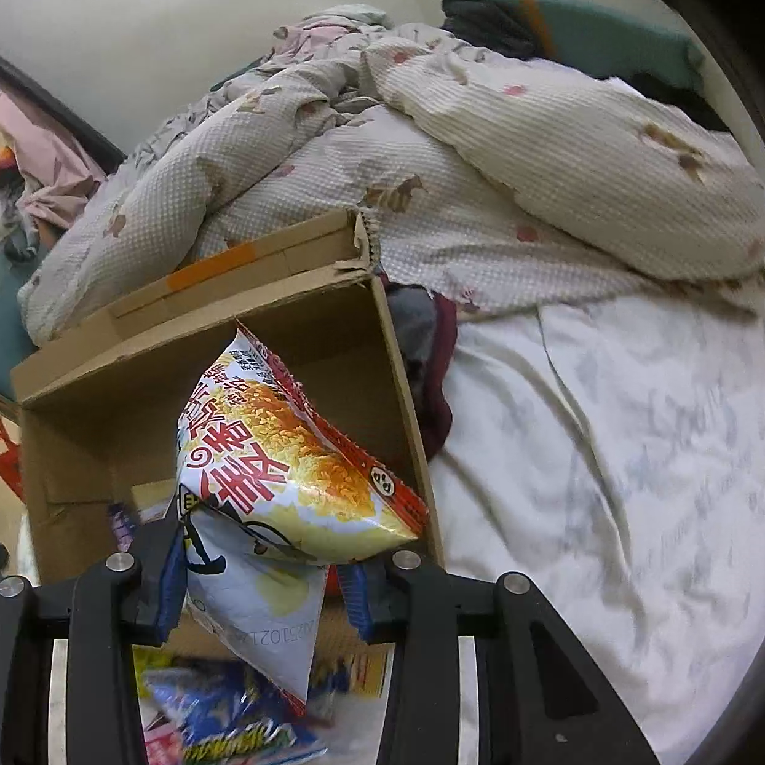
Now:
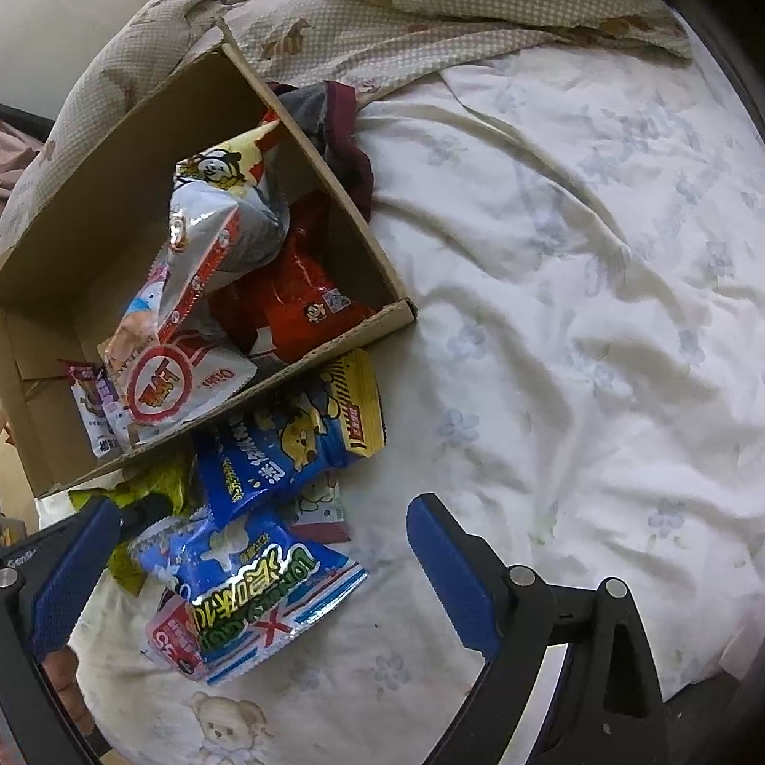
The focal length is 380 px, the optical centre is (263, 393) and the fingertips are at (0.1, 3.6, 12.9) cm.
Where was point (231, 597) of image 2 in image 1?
[221, 746]
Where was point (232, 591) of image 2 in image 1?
[224, 742]
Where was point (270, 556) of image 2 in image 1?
[262, 727]
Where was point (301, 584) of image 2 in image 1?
[276, 749]
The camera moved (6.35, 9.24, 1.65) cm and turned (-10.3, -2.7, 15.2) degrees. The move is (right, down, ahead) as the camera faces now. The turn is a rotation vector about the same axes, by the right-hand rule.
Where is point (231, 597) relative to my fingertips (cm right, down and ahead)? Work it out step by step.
Match in image 1: (221, 746)
Lens distortion: too large to triangulate
Depth by eye ~ 17.9 cm
Right of the camera ~ -1.7 cm
Down from the camera ~ 10.7 cm
From the fingertips = (right, down, depth) - fingertips = (-1.7, 10.7, 17.9) - (0.1, 3.6, 12.9) = (-1.8, 7.1, 5.0) cm
If I closed now, would that point be between the fingertips? no
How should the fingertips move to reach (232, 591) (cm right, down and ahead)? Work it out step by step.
Match in image 1: (224, 742)
Lens distortion: too large to triangulate
Depth by eye ~ 18.0 cm
Right of the camera ~ -1.6 cm
Down from the camera ~ 10.4 cm
From the fingertips = (right, down, depth) - fingertips = (-1.6, 10.4, 18.0) - (0.1, 3.6, 12.9) = (-1.7, 6.8, 5.1) cm
If I closed now, would that point be between the fingertips? no
